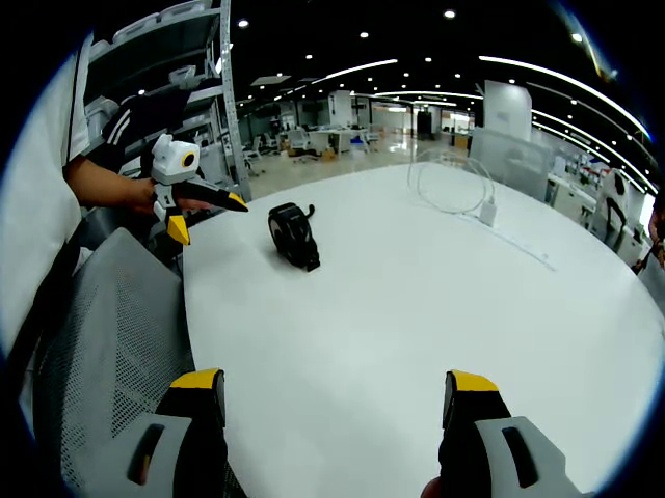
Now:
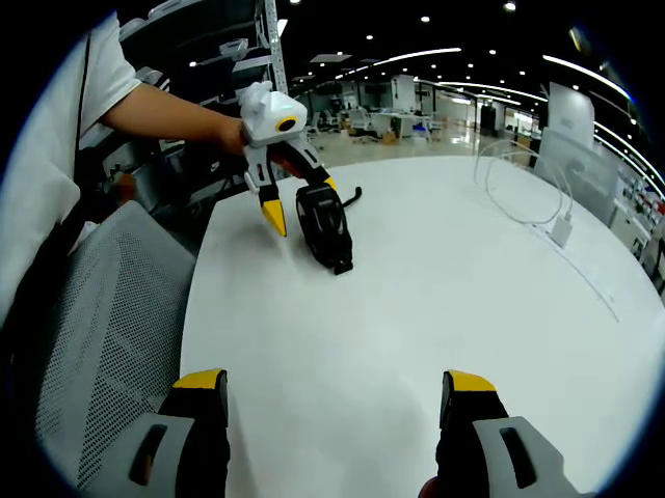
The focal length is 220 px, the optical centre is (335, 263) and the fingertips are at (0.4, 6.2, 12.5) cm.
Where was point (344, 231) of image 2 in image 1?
[310, 238]
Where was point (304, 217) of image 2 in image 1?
[279, 231]
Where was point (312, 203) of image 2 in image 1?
[285, 219]
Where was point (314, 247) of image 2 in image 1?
[288, 253]
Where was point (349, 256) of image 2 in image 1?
[316, 256]
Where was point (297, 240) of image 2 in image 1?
[270, 251]
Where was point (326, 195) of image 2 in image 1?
[295, 212]
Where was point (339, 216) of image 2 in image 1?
[306, 226]
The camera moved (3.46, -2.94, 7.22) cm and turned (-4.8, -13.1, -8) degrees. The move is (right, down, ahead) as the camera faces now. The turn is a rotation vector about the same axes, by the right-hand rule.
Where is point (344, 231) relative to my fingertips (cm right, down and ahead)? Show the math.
In image 1: (310, 238)
Lens distortion: small
Without the rotation = (310, 238) rotated by (4.8, 13.1, 8) degrees = (365, 219)
Parallax in x = 365 - 344 = 21 px
Pixels from centre = 365 - 335 = 30 px
Depth = (focal length × move right - pixels from centre × move ahead) / parallax = (220 × 3.46 - 30 × 7.22) / 21 = (761.2 - 216.6) / 21 = 544.6 / 21 = 25.9 cm
Right of the camera = (x - centre x) × depth / focal length = (344 - 335) × 25.9 / 220 = 1.1 cm
Down from the camera = (y - centre y) × depth / focal length = (231 - 263) × 25.9 / 220 = -3.8 cm
Offset = (right, down, depth) - fingertips = (1.1, -3.8, 25.9) - (0.4, 6.2, 12.5) = (0.7, -10.0, 13.4) cm
Would the fingertips close on that exact spot? no
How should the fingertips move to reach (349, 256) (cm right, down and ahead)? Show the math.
In image 1: (316, 256)
Lens distortion: small
Without the rotation = (316, 256) rotated by (4.8, 13.1, 8) degrees = (369, 238)
Parallax in x = 369 - 349 = 20 px
Pixels from centre = 369 - 335 = 34 px
Depth = (focal length × move right - pixels from centre × move ahead) / parallax = (220 × 3.46 - 34 × 7.22) / 20 = (761.2 - 245.48) / 20 = 515.72 / 20 = 25.8 cm
Right of the camera = (x - centre x) × depth / focal length = (349 - 335) × 25.8 / 220 = 1.6 cm
Down from the camera = (y - centre y) × depth / focal length = (256 - 263) × 25.8 / 220 = -0.8 cm
Offset = (right, down, depth) - fingertips = (1.6, -0.8, 25.8) - (0.4, 6.2, 12.5) = (1.2, -7.0, 13.3) cm
Would the fingertips close on that exact spot? no
